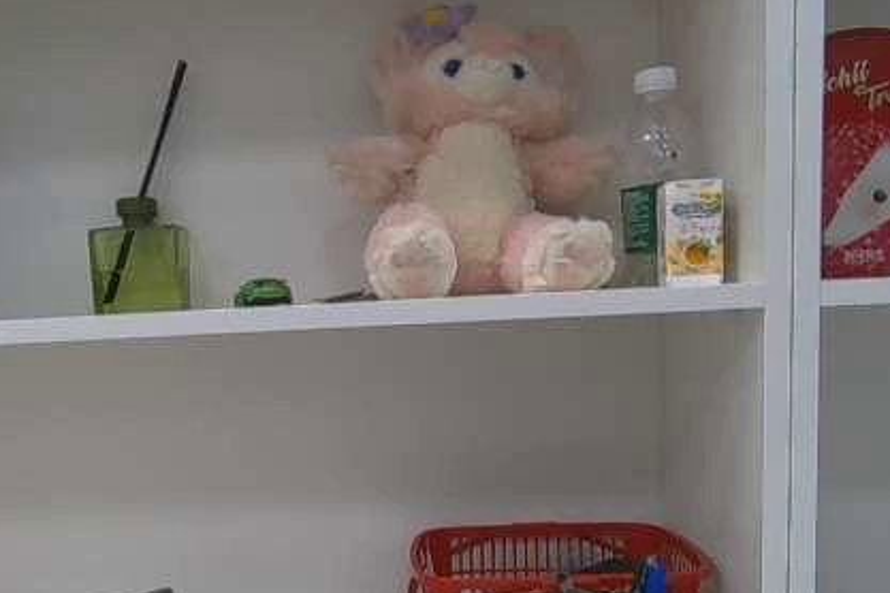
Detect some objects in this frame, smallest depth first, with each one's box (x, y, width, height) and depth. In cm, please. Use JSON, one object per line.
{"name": "small juice carton", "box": [657, 179, 69, 107], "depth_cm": 63.0}
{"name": "small green object", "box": [235, 277, 57, 30], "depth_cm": 67.1}
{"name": "plastic tea bottle", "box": [619, 66, 73, 220], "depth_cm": 68.1}
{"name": "pink plush toy", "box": [333, 6, 282, 293], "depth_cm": 72.6}
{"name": "green glass bottle", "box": [88, 196, 102, 118], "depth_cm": 83.5}

